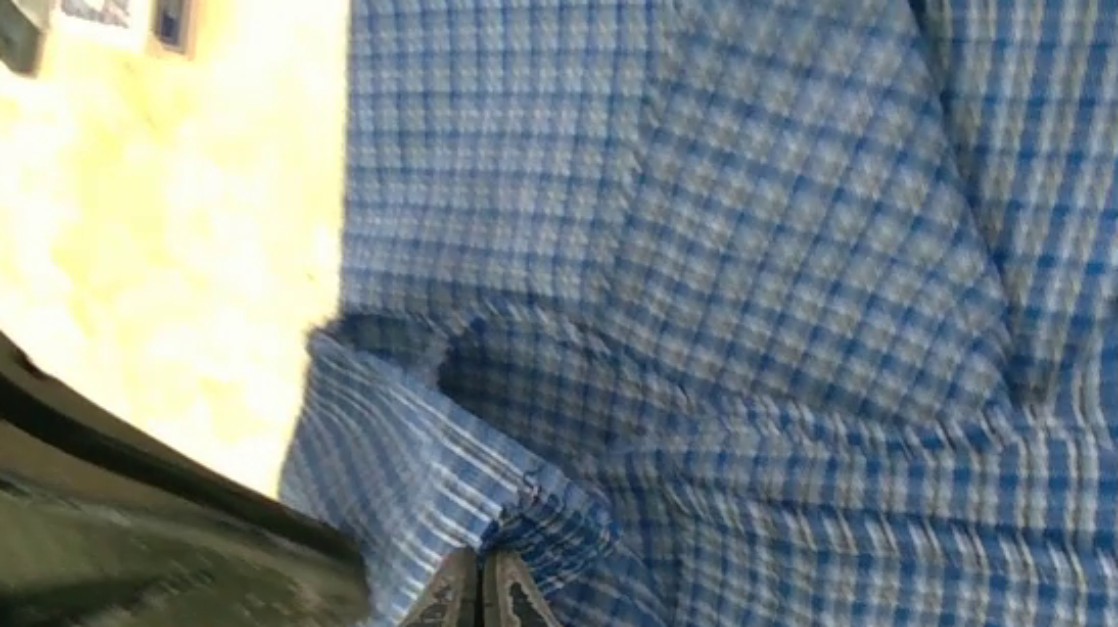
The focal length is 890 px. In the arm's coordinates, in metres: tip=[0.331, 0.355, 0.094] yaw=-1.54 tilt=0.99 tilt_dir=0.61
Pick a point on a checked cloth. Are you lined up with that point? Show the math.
Checked cloth: at (1072, 358)
Where the gripper would land if lowered vertically: (595, 535)
Offset right in the picture ≈ 0.075 m
Offset up in the picture ≈ 0.036 m
Picture right, in the arm's axes = (cos(yaw), sin(yaw)) = (cos(-1.54), sin(-1.54)) = (0.031, -1.000)
Picture up, in the arm's axes = (-sin(yaw), cos(yaw)) = (1.000, 0.031)
Move = offset right × picture right + offset up × picture up = 0.075 × (0.031, -1.000) + 0.036 × (1.000, 0.031) = (0.038, -0.074) m
Target = tip + move = (0.331, 0.355) + (0.038, -0.074) = (0.369, 0.281) m
Distance to move = √(0.038² + (-0.074)²) = 0.083 m
Lined up (within 0.02 m)? 0.083 ≥ 0.02, so no
